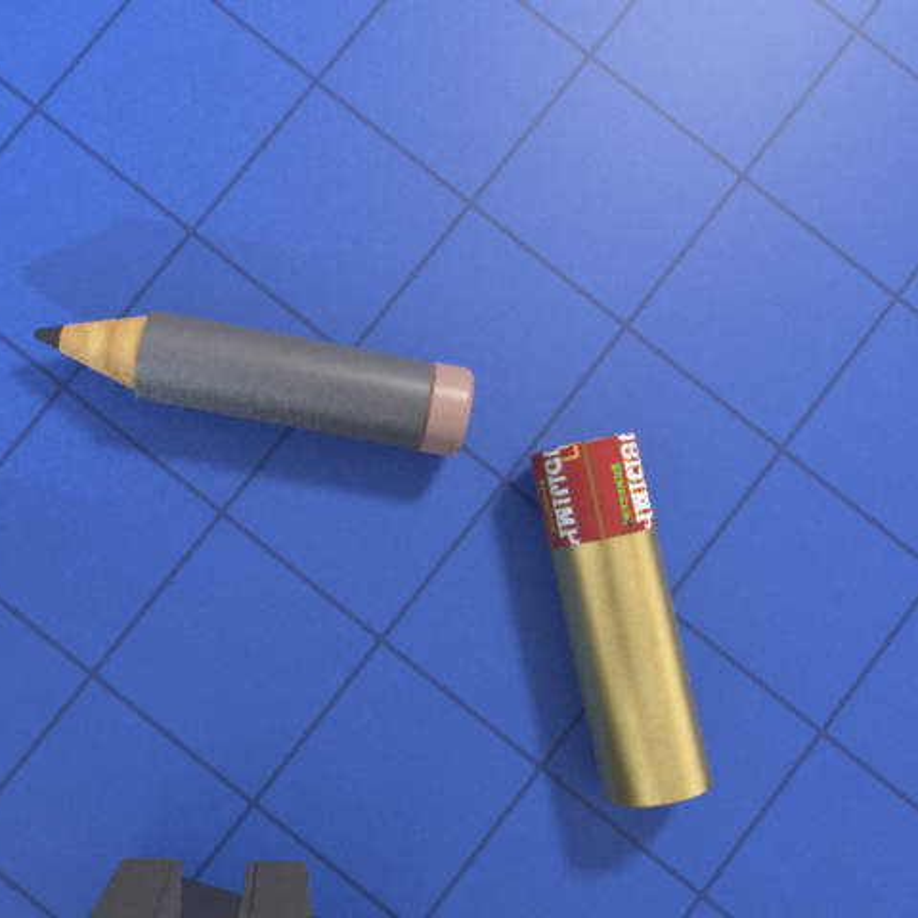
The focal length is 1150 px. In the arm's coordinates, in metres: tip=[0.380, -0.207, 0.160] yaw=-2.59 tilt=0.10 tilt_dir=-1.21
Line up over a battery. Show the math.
Battery: at (622, 622)
Going straight down, the gripper lands at: (245, 753)
Offset right in the picture: about 0.071 m
Offset up in the picture: about 0.029 m
Picture right, in the arm's axes = (cos(yaw), sin(yaw)) = (cos(-2.59), sin(-2.59)) = (-0.852, -0.524)
Picture up, in the arm's axes = (-sin(yaw), cos(yaw)) = (0.524, -0.852)
Move = offset right * picture right + offset up * picture up = 0.071 * (-0.852, -0.524) + 0.029 * (0.524, -0.852) = (-0.045, -0.062) m
New position = tip + move = (0.380, -0.207) + (-0.045, -0.062) = (0.335, -0.269) m
Length of the move = sqrt((-0.045)^2 + (-0.062)^2) = 0.077 m
Lined up already (within 0.02 m)? 0.077 >= 0.02, so no
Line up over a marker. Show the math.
Marker: at (278, 377)
Going straight down, the gripper lands at: (245, 753)
Offset right in the picture: about 0.005 m
Offset up in the picture: about 0.075 m
Picture right, in the arm's axes = (cos(yaw), sin(yaw)) = (cos(-2.59), sin(-2.59)) = (-0.852, -0.524)
Picture up, in the arm's axes = (-sin(yaw), cos(yaw)) = (0.524, -0.852)
Move = offset right * picture right + offset up * picture up = 0.005 * (-0.852, -0.524) + 0.075 * (0.524, -0.852) = (0.035, -0.067) m
New position = tip + move = (0.380, -0.207) + (0.035, -0.067) = (0.415, -0.274) m
Length of the move = sqrt(0.035^2 + (-0.067)^2) = 0.076 m
Lined up already (within 0.02 m)? 0.076 >= 0.02, so no
